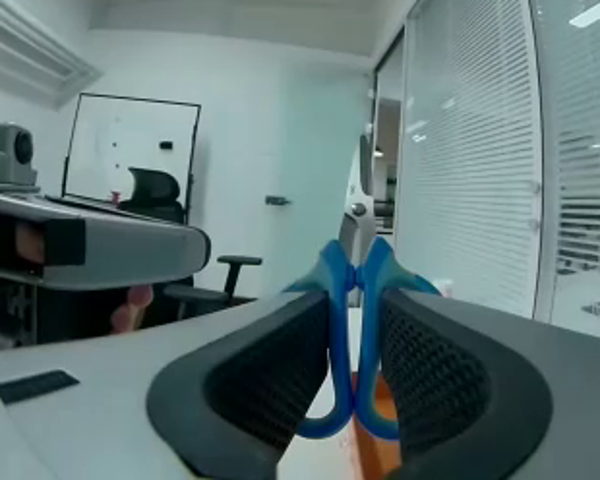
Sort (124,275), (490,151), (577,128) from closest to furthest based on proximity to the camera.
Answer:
(124,275)
(577,128)
(490,151)

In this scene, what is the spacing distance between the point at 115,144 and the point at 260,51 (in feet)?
4.952

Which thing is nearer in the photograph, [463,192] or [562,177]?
[562,177]

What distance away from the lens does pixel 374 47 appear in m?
2.226

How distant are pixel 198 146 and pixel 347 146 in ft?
4.333

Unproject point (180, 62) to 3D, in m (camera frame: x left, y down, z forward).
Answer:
(1.187, -1.547, 2.368)

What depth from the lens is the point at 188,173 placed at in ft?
7.513

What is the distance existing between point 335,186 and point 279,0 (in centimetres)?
193.1

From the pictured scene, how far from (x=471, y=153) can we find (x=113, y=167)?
2611 millimetres

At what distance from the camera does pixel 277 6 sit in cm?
226.0

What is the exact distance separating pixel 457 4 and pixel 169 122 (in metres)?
2.230

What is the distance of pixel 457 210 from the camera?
1015 millimetres

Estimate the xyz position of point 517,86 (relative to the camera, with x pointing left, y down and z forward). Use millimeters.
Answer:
(-632, -416, 617)

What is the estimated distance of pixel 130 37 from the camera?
233.7 cm

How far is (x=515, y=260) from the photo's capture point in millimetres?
696

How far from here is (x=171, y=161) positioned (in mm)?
2273

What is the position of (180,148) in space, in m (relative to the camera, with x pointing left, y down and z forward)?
(0.973, -0.683, 2.256)

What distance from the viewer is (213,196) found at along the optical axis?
8.423ft

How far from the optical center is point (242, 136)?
2462 mm

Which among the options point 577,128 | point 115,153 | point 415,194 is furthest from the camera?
point 115,153

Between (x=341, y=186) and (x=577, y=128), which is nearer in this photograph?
(x=577, y=128)

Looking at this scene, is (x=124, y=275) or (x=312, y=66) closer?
(x=124, y=275)

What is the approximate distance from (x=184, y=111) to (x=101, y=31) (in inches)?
60.27
